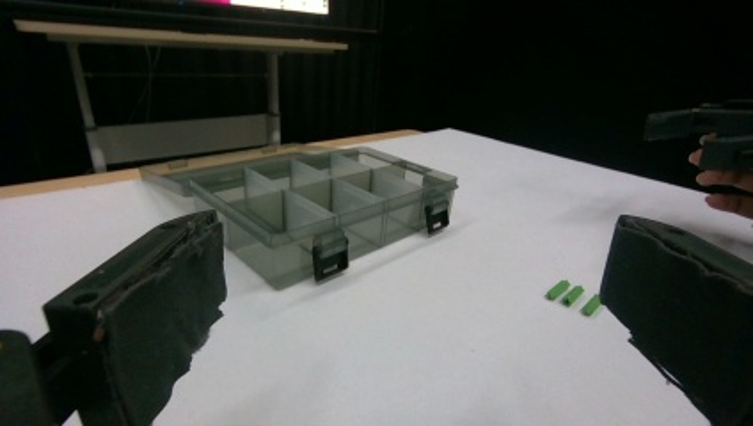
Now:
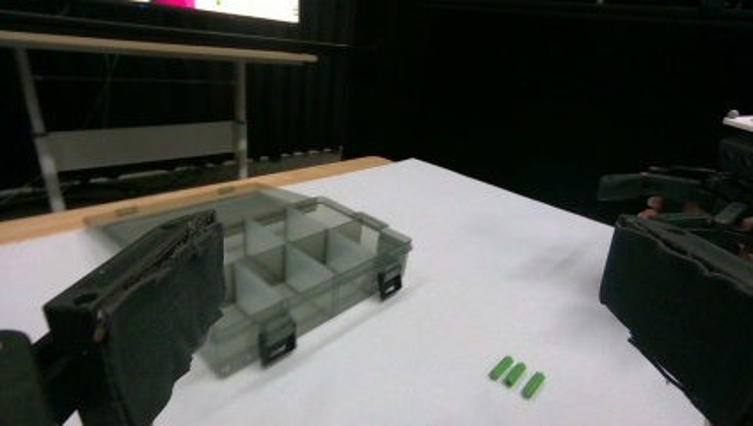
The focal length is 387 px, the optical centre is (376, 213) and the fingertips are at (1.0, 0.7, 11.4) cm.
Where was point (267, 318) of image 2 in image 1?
[321, 232]
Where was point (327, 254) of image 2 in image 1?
[373, 188]
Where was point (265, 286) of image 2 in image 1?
[315, 208]
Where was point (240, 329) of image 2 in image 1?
[295, 238]
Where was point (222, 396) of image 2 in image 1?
[280, 303]
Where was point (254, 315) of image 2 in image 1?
[309, 225]
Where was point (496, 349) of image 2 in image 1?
[550, 276]
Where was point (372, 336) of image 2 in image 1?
[422, 263]
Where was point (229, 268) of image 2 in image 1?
[279, 197]
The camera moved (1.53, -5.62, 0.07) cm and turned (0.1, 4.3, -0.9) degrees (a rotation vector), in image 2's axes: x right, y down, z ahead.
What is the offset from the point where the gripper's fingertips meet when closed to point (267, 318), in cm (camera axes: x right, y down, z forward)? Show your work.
Same point in image 1: (321, 232)
Lens distortion: small
Corrected for the turn = (321, 232) rotated by (-0.1, -4.3, 0.9) degrees = (291, 232)
Parallax in y = 232 - 318 = -86 px
Pixels from centre = 232 - 213 = 19 px
Depth = (focal length * move down - pixels from centre * move ahead) / parallax = (387 * (-5.62) - 19 * 0.07) / (-86) = (-2174.94 - 1.33) / (-86) = -2176.27 / (-86) = 25.3 cm
Right of the camera = (x - centre x) * depth / focal length = (267 - 376) * 25.3 / 387 = -7.1 cm
Down from the camera = (y - centre y) * depth / focal length = (318 - 213) * 25.3 / 387 = 6.9 cm
Offset = (right, down, depth) - fingertips = (-7.1, 6.9, 25.3) - (1.0, 0.7, 11.4) = (-8.1, 6.2, 13.9) cm
Between the fingers? no
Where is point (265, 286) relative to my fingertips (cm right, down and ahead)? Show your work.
Same point in image 1: (315, 208)
Lens distortion: small
Corrected for the turn = (315, 208) rotated by (-0.1, -4.3, 0.9) degrees = (285, 207)
Parallax in y = 207 - 286 = -79 px
Pixels from centre = 207 - 213 = -6 px
Depth = (focal length * move down - pixels from centre * move ahead) / parallax = (387 * (-5.62) - (-6) * 0.07) / (-79) = (-2174.94 - (-0.42)) / (-79) = -2174.52 / (-79) = 27.5 cm
Right of the camera = (x - centre x) * depth / focal length = (265 - 376) * 27.5 / 387 = -7.9 cm
Down from the camera = (y - centre y) * depth / focal length = (286 - 213) * 27.5 / 387 = 5.2 cm
Offset = (right, down, depth) - fingertips = (-7.9, 5.2, 27.5) - (1.0, 0.7, 11.4) = (-8.9, 4.5, 16.1) cm
Between the fingers? no
